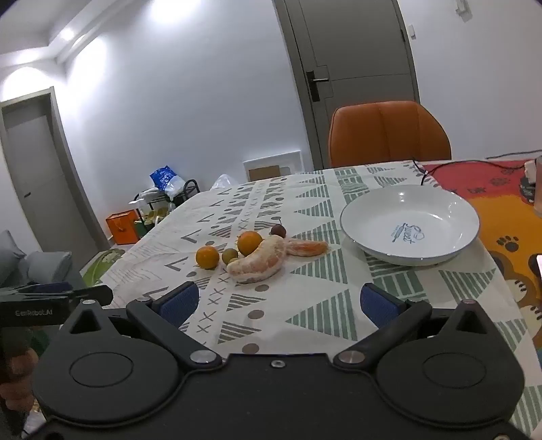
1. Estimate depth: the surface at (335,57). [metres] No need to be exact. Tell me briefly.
The surface at (335,57) sits about 1.5 meters away.
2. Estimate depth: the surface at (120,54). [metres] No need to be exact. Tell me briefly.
The surface at (120,54) sits about 1.6 meters away.
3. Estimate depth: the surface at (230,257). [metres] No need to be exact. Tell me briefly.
The surface at (230,257) sits about 0.4 meters away.
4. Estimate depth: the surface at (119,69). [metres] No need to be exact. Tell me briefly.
The surface at (119,69) sits about 1.7 meters away.
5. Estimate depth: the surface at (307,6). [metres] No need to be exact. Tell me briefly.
The surface at (307,6) sits about 1.3 meters away.
